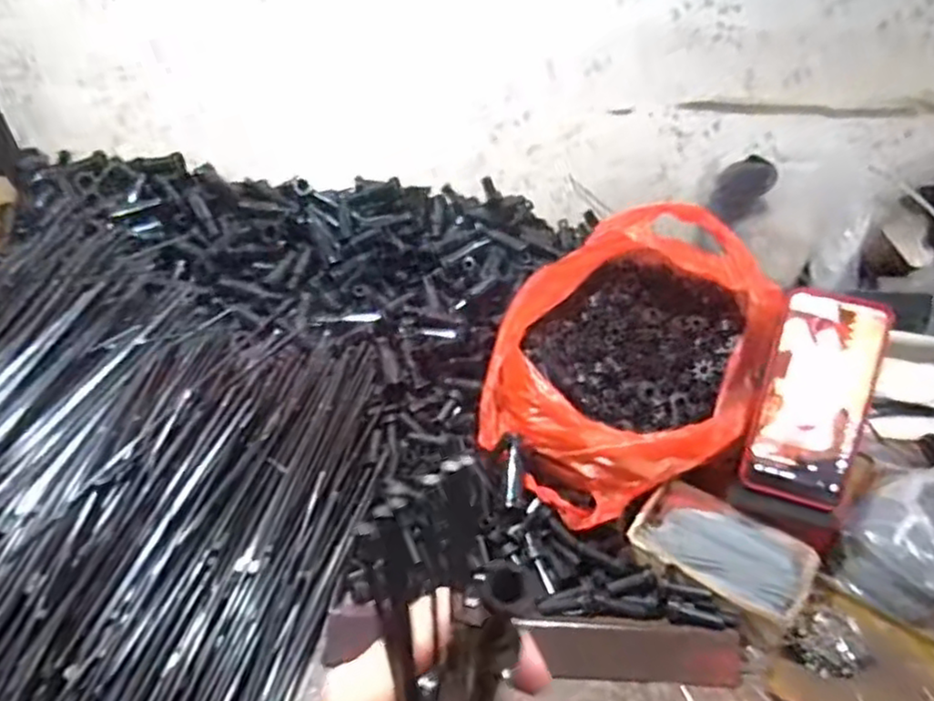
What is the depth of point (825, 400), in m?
0.543
